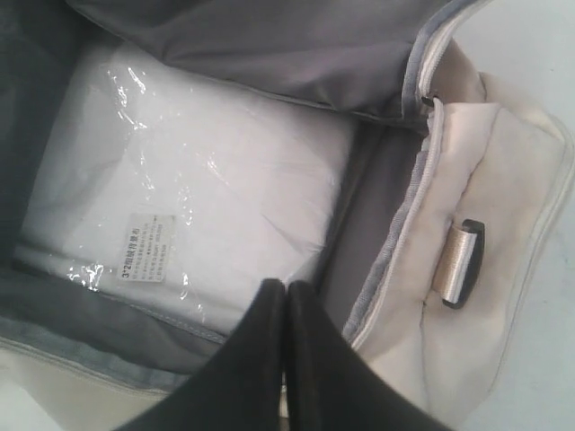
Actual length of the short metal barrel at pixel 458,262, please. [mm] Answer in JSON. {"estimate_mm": 47}
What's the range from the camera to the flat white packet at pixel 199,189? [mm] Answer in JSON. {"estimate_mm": 324}
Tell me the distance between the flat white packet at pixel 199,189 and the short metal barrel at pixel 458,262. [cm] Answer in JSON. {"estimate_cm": 18.3}
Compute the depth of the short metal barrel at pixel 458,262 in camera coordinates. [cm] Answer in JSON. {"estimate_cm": 23.2}
